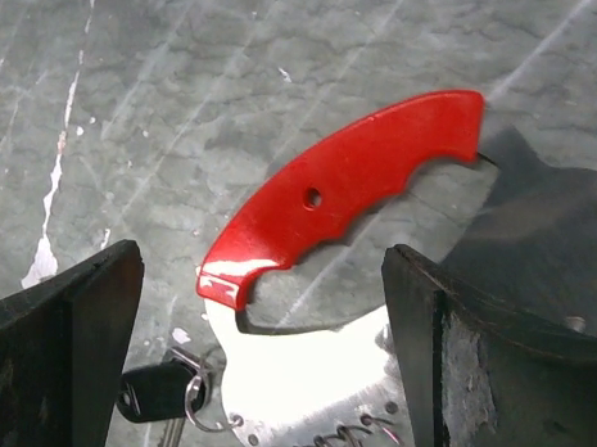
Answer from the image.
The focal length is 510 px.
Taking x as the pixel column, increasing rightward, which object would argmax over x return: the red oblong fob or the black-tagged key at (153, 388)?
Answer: The red oblong fob.
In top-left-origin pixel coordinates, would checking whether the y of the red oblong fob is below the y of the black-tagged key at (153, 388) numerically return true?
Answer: Yes.
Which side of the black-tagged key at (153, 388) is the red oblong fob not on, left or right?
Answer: Left.
